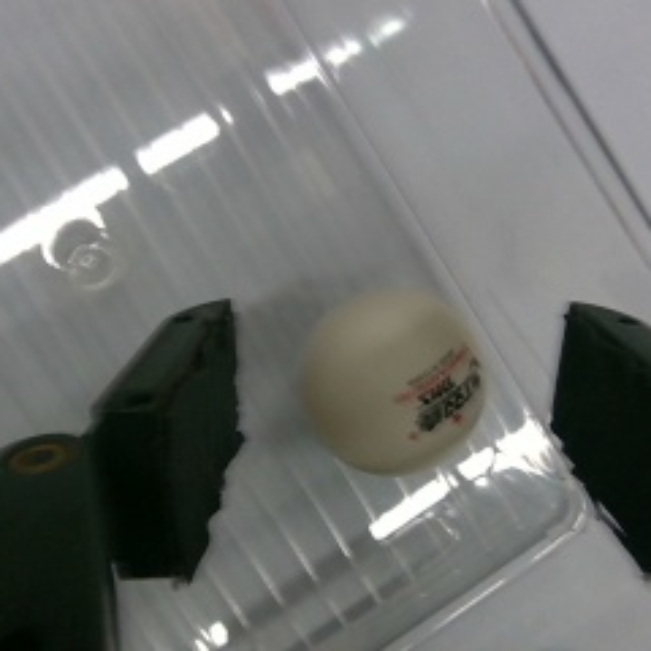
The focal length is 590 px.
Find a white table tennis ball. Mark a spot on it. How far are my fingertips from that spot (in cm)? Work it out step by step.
Where the fingertips would meet: pixel (394, 364), depth: about 11.4 cm
White table tennis ball: pixel (394, 383), depth: about 12.5 cm
Forward = object depth - fingertip depth = 12.5 - 11.4 = 1.1 cm
Right of the fingertips: about 0.1 cm
Down from the fingertips: about 0.5 cm
Total distance = sqrt(forward^2 + right^2 + down^2) = sqrt(1.1^2 + 0.1^2 + 0.5^2) = 1.2 cm
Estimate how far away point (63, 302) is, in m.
0.147
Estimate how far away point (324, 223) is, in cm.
15.4
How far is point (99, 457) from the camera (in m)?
0.071
